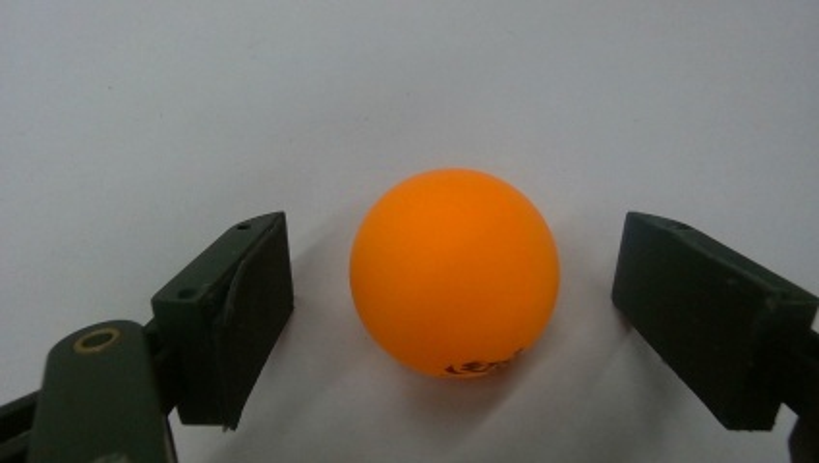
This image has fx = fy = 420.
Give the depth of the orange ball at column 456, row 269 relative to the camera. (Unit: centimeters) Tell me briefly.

It's roughly 6.8 centimeters from the lens.

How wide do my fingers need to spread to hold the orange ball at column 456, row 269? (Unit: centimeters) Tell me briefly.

3.7 centimeters or so.

